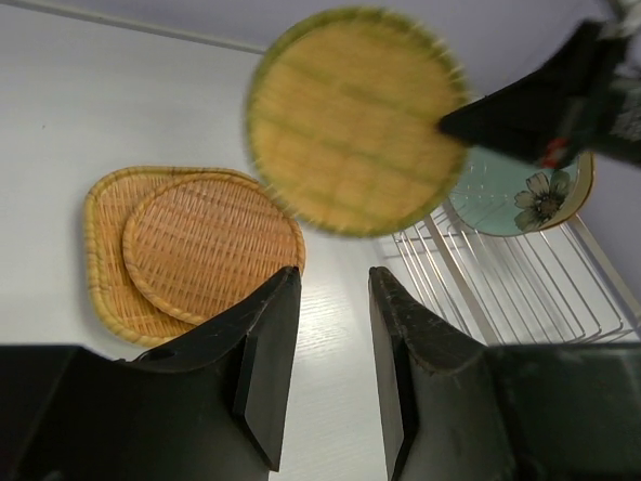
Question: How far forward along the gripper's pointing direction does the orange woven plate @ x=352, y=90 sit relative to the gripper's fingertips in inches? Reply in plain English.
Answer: The remaining forward travel before the fingers are even with the orange woven plate @ x=352, y=90 is 8.1 inches.

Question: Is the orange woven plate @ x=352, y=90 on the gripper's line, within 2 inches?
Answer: nope

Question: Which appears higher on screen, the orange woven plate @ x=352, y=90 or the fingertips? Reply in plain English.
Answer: The orange woven plate @ x=352, y=90 is higher in the photo.

